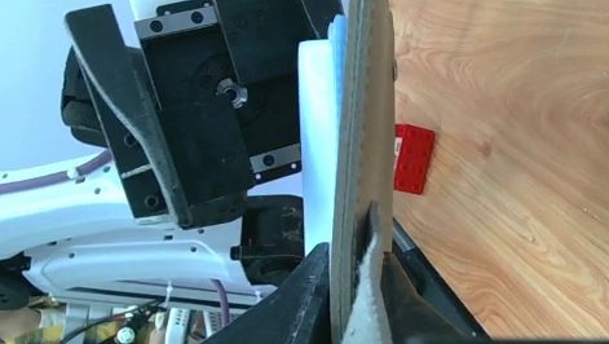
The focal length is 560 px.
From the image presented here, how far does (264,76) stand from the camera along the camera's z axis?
28.9 centimetres

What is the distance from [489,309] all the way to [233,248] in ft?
0.763

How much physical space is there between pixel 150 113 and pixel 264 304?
0.540ft

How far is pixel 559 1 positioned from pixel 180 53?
27.3 cm

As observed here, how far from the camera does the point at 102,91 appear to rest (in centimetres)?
25.1

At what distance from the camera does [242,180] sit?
288mm

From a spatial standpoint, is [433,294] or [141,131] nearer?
[141,131]

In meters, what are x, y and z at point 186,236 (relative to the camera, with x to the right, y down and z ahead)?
(-0.103, 0.058, 0.514)

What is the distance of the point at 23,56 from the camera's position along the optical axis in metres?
0.736

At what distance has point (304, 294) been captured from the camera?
0.105 meters

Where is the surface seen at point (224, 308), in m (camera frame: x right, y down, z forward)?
(-0.119, 0.209, 0.864)

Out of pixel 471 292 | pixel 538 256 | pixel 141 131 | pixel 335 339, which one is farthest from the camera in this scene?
pixel 471 292

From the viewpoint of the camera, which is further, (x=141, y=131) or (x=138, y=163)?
(x=138, y=163)

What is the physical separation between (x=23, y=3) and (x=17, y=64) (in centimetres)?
7.5

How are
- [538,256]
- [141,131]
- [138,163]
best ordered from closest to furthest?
[141,131] < [138,163] < [538,256]

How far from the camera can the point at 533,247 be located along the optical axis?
0.361 meters

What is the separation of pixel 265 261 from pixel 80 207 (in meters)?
0.158

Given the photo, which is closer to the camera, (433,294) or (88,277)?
(433,294)

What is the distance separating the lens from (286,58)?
290 millimetres

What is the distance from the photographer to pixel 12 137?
2.520ft

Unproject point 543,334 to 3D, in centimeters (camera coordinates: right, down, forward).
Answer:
(15.4, 10.4, 33.6)

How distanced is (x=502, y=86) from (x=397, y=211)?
0.610ft

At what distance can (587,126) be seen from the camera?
1.099 feet
